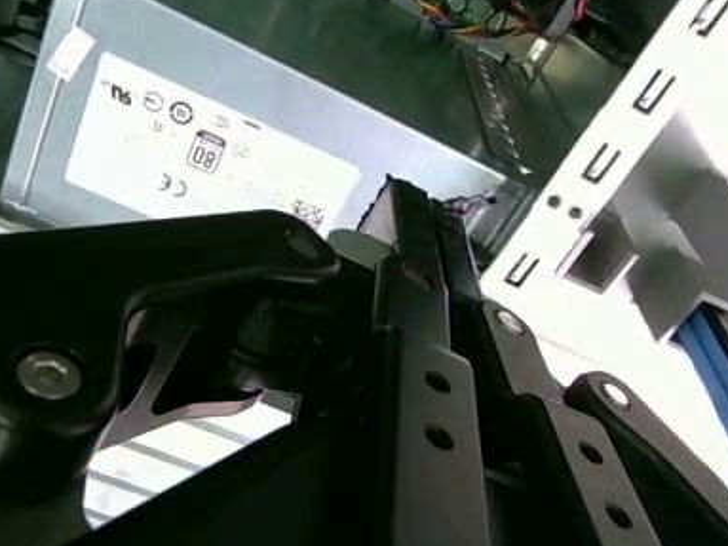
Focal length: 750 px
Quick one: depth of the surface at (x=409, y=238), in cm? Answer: 13.3 cm
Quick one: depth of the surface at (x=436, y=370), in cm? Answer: 9.4 cm
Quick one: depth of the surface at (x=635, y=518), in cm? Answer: 8.3 cm
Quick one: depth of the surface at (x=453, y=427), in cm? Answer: 8.4 cm
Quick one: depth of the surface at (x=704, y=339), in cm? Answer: 36.5 cm
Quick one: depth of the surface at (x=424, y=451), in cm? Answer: 7.8 cm
